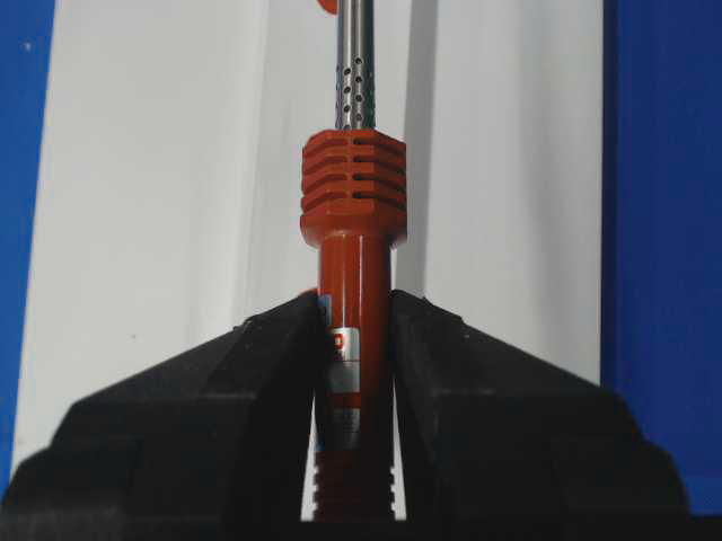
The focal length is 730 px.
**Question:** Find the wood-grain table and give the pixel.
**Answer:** I can't see the wood-grain table here.

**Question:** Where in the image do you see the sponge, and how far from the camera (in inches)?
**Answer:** The camera can't see the sponge from here.

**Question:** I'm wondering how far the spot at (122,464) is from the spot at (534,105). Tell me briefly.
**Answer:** Roughly 11.0 inches.

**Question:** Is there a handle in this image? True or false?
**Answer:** True.

